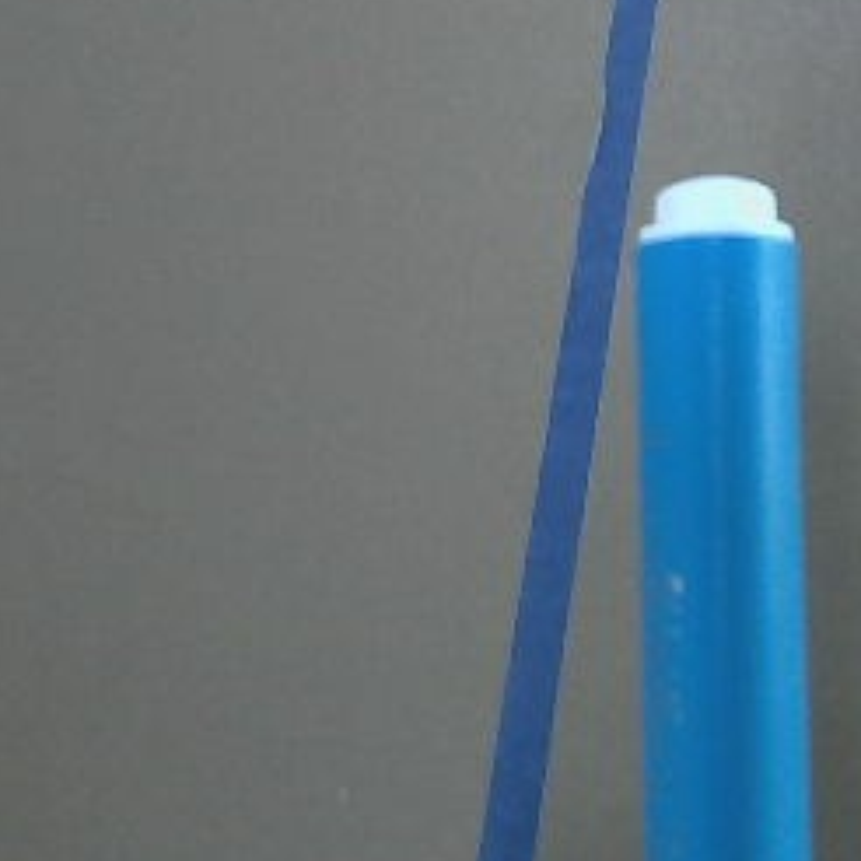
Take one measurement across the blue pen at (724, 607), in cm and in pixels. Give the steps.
Actual size ≈ 1.5 cm
Endpoints: (646, 609), (804, 606)
Size in the image = √((804 - 646)² + (609 - 606)²) = 158 px
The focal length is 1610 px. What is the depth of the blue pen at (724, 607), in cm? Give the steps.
Distance from the camera = focal length × actual size / size in the image = 1610 × 1.5 / 158 = 15.3 cm
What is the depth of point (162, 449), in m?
0.34
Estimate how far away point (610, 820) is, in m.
0.29
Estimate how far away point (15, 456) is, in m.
0.34
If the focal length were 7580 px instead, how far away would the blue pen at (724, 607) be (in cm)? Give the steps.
Distance from the camera = focal length × actual size / size in the image = 7580 × 1.5 / 158 = 72.0 cm
